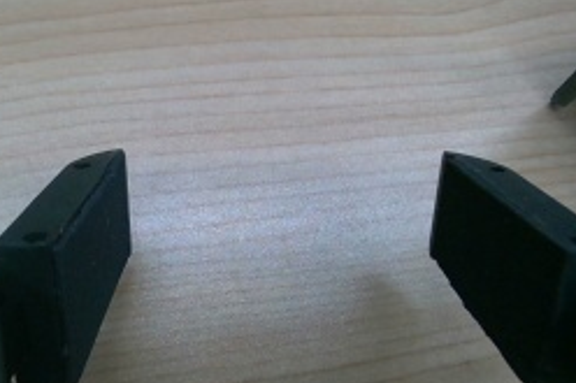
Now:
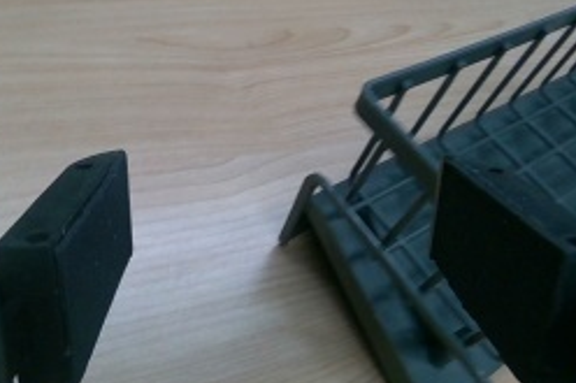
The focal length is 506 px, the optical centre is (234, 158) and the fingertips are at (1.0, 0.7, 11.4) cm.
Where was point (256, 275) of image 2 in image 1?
[520, 145]
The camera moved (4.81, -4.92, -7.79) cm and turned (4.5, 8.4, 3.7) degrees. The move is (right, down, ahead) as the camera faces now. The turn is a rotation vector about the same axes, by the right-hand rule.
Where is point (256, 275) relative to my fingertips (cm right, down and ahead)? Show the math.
In image 1: (520, 145)
Lens distortion: small
Corrected for the turn = (520, 145) rotated by (-4.5, -8.4, -3.7) degrees = (429, 169)
Disparity in x = 429 - 256 = 173 px
Pixels from centre = 429 - 234 = 195 px
Depth = (focal length * move right - pixels from centre * move ahead) / disparity = (506 * 4.81 - 195 * (-7.79)) / 173 = (2433.86 - (-1519.05)) / 173 = 3952.91 / 173 = 22.8 cm
Right of the camera = (x - centre x) * depth / focal length = (256 - 234) * 22.8 / 506 = 1.0 cm
Down from the camera = (y - centre y) * depth / focal length = (275 - 158) * 22.8 / 506 = 5.3 cm
From the fingertips = (right, down, depth) - fingertips = (1.0, 5.3, 22.8) - (1.0, 0.7, 11.4) = (0.0, 4.6, 11.4) cm
Between the fingers? no
